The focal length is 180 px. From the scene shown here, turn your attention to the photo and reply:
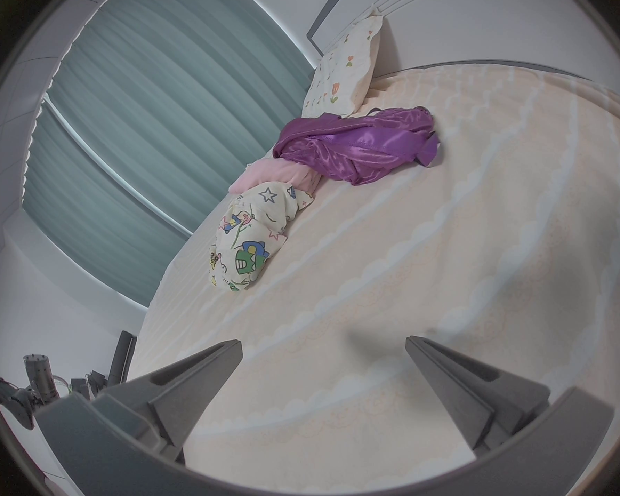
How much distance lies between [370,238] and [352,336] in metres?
0.098

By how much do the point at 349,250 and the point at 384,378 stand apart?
4.91 inches

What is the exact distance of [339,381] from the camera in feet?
0.384

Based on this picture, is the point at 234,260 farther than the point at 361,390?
Yes

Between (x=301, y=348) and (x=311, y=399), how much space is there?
1.85 inches

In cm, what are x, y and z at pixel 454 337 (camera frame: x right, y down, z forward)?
(9.2, 5.7, 8.7)

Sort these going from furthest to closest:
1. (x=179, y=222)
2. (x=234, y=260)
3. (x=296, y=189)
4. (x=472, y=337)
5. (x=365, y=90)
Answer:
(x=179, y=222), (x=365, y=90), (x=296, y=189), (x=234, y=260), (x=472, y=337)

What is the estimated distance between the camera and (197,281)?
48.3cm

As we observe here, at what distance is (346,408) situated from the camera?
10.1 cm

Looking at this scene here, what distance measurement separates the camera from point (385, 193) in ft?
0.666

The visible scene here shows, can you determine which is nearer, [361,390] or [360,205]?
[361,390]

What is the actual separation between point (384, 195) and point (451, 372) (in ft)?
0.636

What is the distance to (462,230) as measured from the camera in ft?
0.393

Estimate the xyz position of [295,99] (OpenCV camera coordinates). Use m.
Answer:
(-0.130, -1.174, 1.189)

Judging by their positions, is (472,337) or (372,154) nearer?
(472,337)

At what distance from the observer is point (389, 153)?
19.3cm

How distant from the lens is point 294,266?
232mm

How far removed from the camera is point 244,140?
4.187ft

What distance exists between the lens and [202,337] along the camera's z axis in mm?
283

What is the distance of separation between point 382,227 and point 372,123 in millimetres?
152

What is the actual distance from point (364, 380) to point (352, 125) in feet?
0.946

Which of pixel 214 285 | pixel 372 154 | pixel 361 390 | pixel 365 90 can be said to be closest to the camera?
pixel 361 390

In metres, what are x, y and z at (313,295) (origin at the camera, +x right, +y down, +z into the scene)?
(0.004, 0.049, 0.185)
